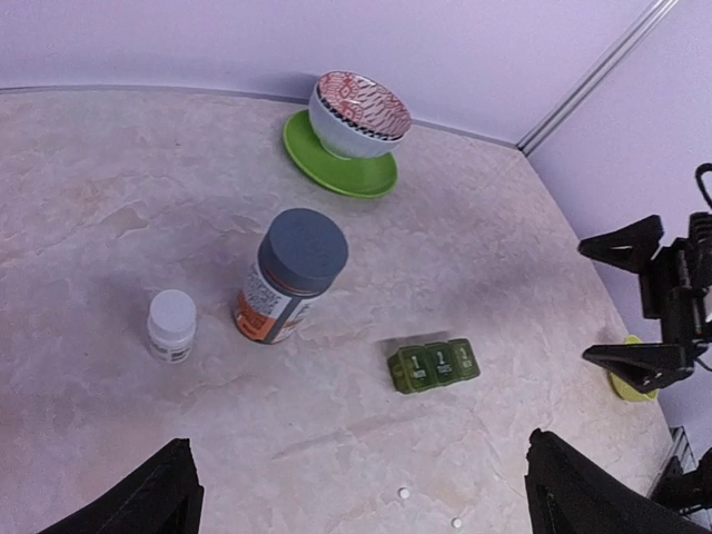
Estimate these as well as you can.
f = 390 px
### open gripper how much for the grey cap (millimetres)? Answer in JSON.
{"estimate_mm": 48}

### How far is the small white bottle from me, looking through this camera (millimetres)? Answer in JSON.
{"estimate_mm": 220}

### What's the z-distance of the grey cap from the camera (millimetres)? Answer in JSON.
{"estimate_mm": 229}

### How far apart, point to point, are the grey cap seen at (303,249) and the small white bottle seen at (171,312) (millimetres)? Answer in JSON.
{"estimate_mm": 89}

